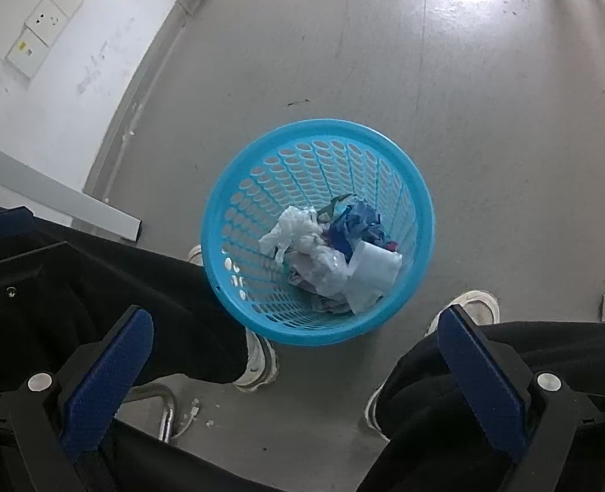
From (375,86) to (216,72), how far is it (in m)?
0.403

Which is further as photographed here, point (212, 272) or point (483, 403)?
point (212, 272)

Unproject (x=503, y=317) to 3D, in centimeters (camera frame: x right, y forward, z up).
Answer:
(33.5, 51.9, -12.7)

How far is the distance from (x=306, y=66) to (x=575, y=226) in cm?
66.4

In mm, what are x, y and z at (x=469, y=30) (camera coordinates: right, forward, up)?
(402, 655, 496)

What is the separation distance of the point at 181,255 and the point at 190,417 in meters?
0.328

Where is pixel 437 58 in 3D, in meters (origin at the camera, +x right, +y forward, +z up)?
(0.300, 0.659, 0.403)

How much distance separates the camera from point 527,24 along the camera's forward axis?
61.9 centimetres

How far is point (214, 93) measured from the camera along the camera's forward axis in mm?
781

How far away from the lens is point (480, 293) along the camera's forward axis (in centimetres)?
49.5

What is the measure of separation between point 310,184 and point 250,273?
0.163 metres

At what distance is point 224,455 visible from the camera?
0.574 m

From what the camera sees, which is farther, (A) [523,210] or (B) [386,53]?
(B) [386,53]

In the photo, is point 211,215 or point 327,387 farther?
point 327,387

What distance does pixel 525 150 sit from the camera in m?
0.569

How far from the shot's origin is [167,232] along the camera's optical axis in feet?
2.354

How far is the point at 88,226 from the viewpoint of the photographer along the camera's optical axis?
725mm

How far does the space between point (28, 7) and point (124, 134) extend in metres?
0.429

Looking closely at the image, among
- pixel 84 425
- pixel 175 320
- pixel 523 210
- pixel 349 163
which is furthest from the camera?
pixel 523 210

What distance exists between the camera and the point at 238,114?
747 mm

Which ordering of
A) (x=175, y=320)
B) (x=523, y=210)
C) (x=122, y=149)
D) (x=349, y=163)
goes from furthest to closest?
(x=122, y=149) > (x=523, y=210) > (x=349, y=163) > (x=175, y=320)

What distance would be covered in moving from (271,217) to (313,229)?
7.1 centimetres

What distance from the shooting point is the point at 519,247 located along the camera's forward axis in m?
0.538
